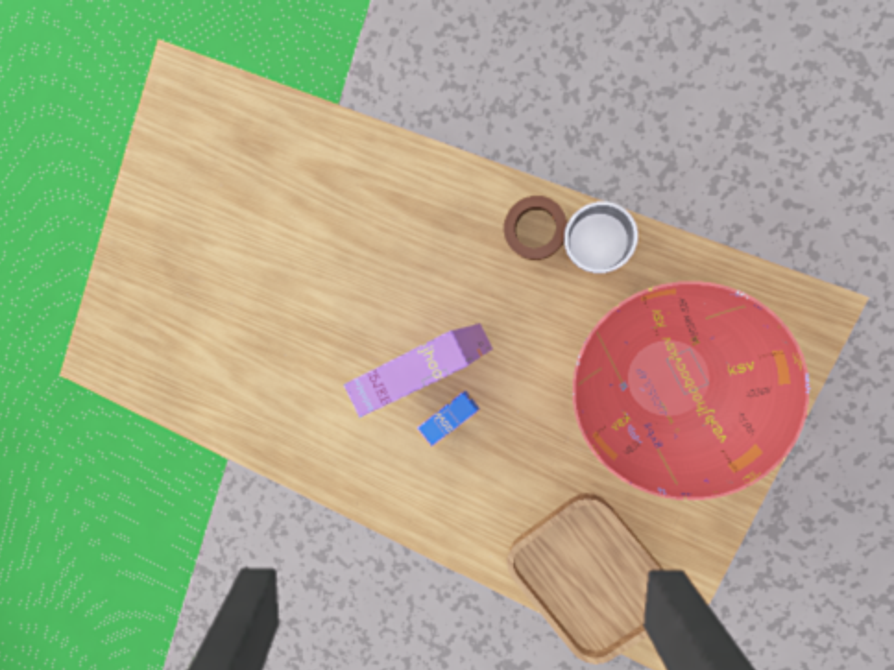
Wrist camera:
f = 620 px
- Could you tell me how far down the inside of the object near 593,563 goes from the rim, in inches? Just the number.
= 0.4
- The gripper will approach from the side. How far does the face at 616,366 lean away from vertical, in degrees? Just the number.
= 46
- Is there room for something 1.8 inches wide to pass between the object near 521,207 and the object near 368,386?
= Yes.
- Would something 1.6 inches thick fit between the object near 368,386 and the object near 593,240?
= Yes.
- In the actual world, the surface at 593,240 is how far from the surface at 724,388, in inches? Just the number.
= 5.9
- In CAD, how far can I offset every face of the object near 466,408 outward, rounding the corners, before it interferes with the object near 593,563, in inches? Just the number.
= 4.1
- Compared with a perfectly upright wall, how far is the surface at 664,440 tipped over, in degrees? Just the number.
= 43
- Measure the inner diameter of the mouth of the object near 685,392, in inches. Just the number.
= 5.7
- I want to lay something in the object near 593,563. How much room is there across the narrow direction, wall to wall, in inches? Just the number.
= 3.6
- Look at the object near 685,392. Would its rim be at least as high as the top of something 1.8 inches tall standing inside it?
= Yes.
